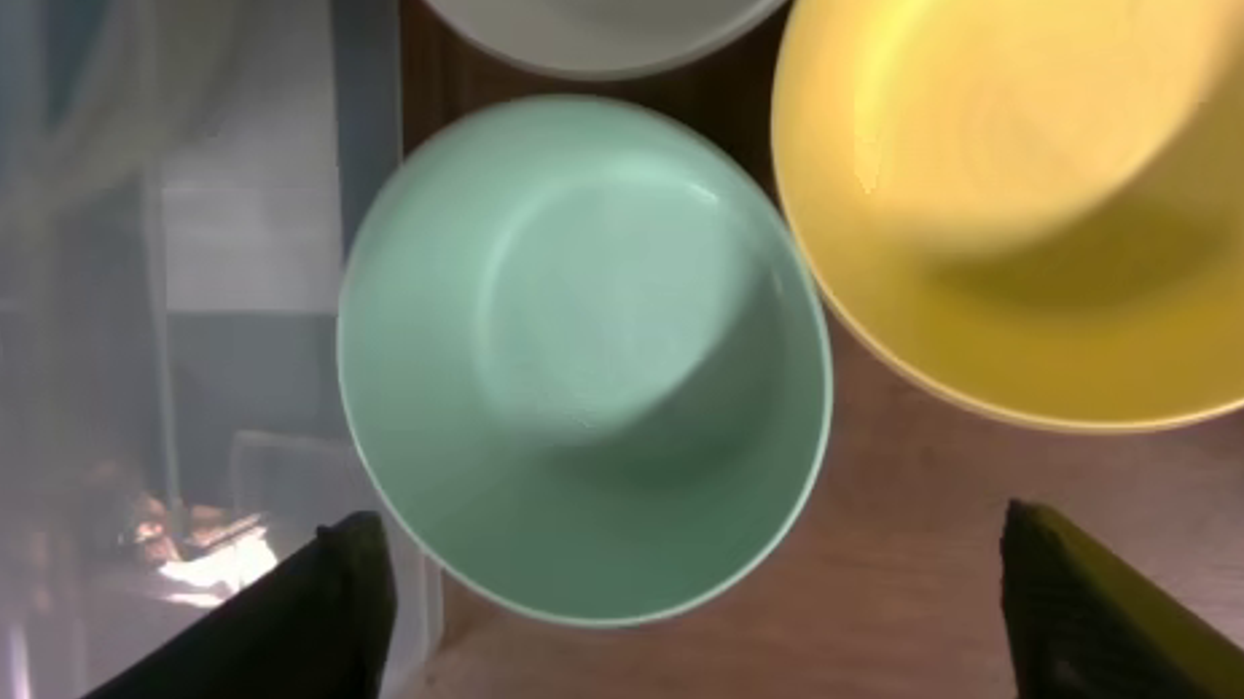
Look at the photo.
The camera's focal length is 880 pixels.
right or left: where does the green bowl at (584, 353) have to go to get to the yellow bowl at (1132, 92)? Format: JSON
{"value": "right"}
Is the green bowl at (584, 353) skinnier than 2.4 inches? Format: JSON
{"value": false}
